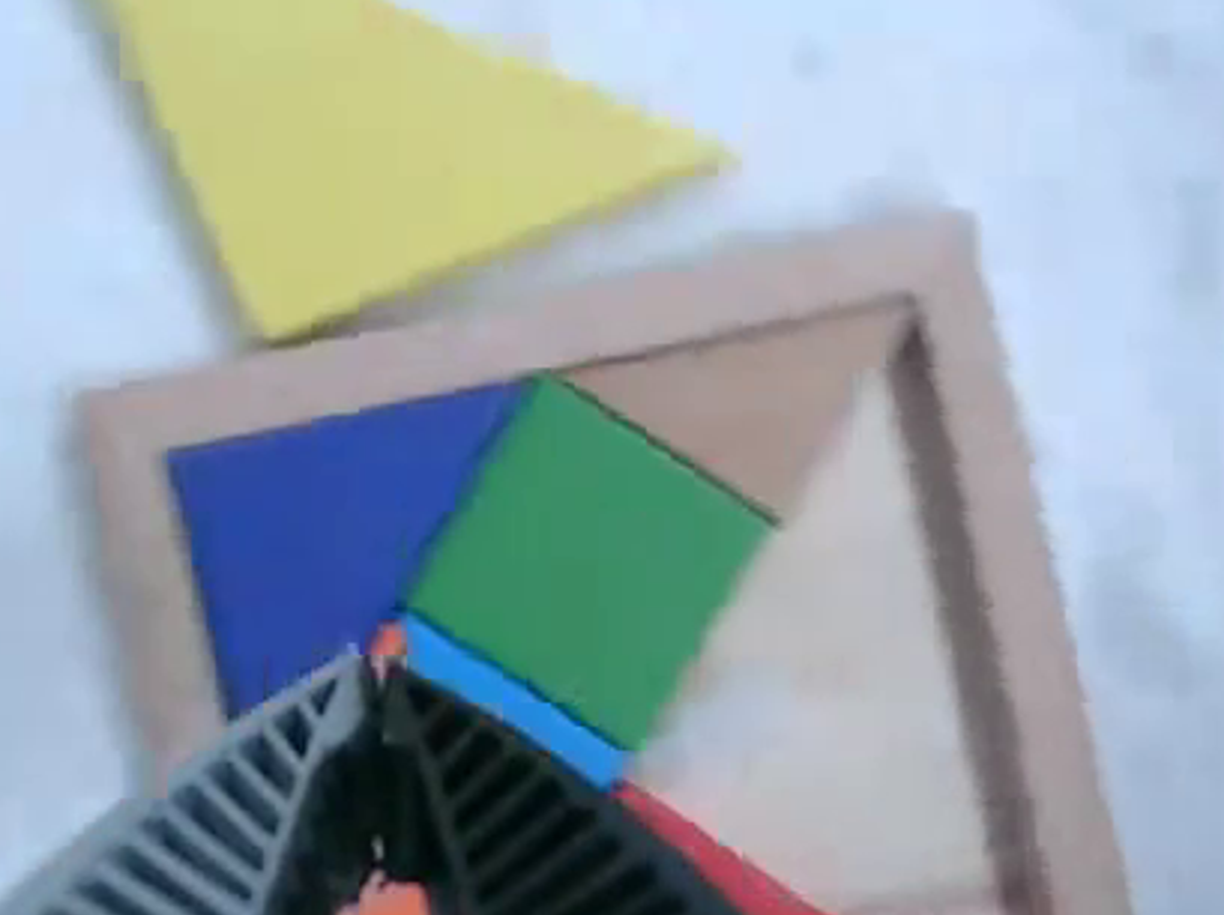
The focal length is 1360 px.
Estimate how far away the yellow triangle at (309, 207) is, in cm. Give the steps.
Real size ~ 4.6 cm
Opposite edges: (255, 336), (396, 3)
Size in the image = sqrt((396 - 255)**2 + (336 - 3)**2) = 362 px
Depth = focal length * real size / size in the image = 1360 * 4.6 / 362 = 17.3 cm
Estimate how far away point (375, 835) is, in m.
0.12
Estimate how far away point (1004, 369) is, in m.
0.17
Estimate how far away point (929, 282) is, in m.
0.17
